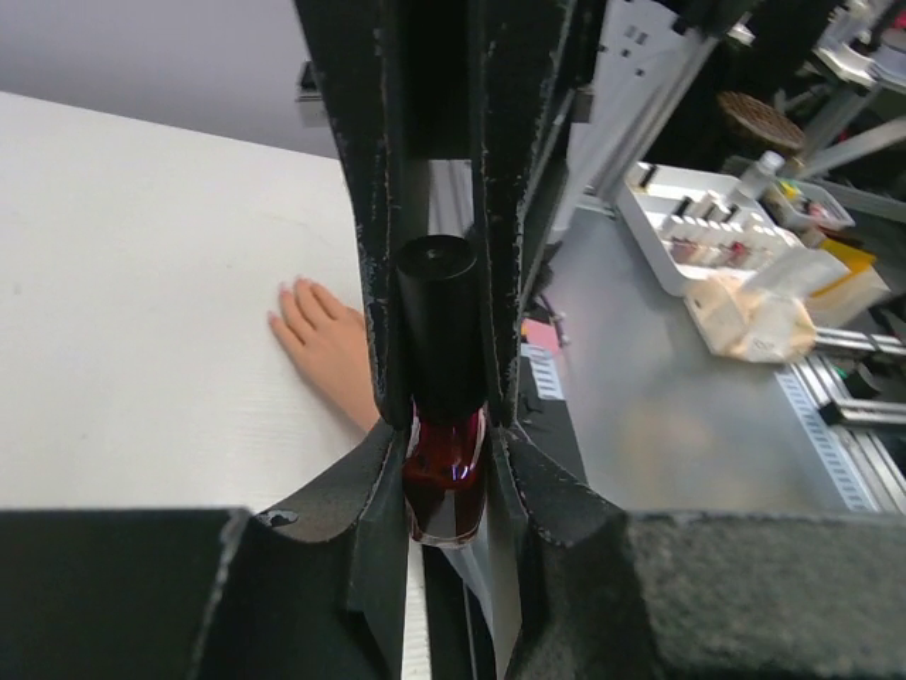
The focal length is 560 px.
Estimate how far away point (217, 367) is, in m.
0.48
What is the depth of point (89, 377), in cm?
44.3
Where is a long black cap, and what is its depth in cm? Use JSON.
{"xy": [435, 265], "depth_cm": 9.6}
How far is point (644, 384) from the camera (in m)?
0.64
